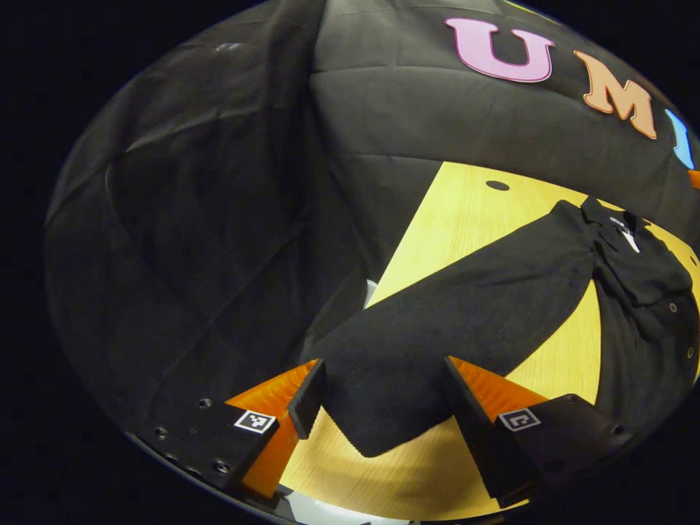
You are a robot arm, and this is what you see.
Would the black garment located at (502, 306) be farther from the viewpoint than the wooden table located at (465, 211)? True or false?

false

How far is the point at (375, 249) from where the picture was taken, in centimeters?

91

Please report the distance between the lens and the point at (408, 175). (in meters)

0.63

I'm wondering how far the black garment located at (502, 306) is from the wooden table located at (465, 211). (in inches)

9

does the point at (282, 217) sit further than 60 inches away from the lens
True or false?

false

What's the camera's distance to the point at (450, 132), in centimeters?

49

